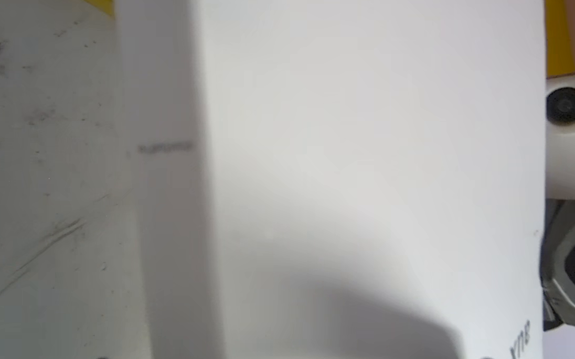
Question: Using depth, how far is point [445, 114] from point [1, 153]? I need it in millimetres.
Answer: approx. 191 mm

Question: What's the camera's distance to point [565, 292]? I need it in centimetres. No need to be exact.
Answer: approx. 17 cm

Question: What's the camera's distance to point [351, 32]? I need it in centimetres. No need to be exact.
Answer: approx. 6 cm

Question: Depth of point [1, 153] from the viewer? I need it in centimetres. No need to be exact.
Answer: approx. 17 cm

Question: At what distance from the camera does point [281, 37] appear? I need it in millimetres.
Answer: approx. 53 mm

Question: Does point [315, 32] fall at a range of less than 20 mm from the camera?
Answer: no

